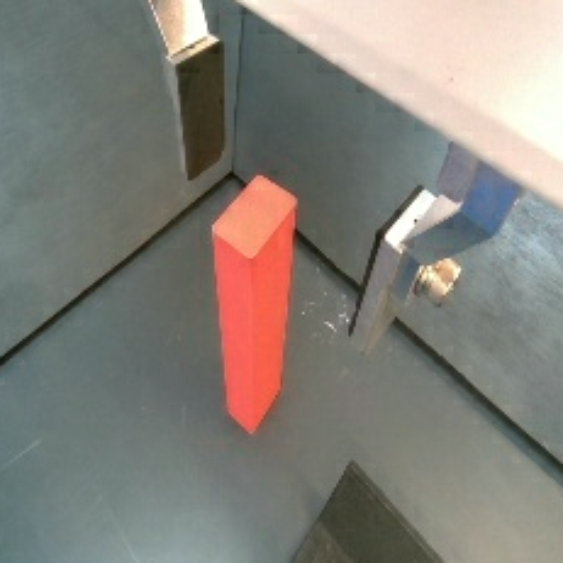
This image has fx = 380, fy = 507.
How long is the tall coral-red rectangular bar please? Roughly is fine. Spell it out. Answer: Fifteen centimetres
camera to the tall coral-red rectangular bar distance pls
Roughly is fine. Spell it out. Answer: Twenty centimetres
